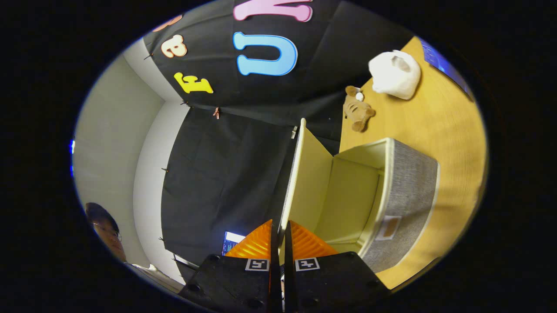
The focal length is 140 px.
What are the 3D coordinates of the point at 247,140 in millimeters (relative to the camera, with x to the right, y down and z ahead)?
(-281, -205, 1124)

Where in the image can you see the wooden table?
(439,126)

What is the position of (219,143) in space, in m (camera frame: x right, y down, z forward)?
(-0.546, -0.184, 1.147)

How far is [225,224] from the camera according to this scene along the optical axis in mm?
1051

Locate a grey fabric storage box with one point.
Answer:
[413, 191]

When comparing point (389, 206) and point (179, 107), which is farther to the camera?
point (179, 107)

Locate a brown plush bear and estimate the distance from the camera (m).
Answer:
[358,111], 0.450 m

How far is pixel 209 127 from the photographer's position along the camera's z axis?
1.174 m

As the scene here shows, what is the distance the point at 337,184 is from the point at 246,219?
991 millimetres

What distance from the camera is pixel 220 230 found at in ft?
3.417

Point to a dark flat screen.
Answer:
[444,65]

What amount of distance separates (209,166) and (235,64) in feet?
3.093

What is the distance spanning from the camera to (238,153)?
1.119m

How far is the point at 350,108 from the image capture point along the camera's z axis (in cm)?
49.8

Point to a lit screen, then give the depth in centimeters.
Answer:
(230, 241), 93.3 centimeters

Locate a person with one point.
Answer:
[106,232]

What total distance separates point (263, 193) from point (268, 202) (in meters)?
0.093

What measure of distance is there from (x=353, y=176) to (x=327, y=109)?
0.723 metres

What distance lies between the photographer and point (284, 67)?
1.804 feet

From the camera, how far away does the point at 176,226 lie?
1.032m

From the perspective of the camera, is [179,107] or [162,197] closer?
[162,197]

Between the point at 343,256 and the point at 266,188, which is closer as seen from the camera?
the point at 343,256

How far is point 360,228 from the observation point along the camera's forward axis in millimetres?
300
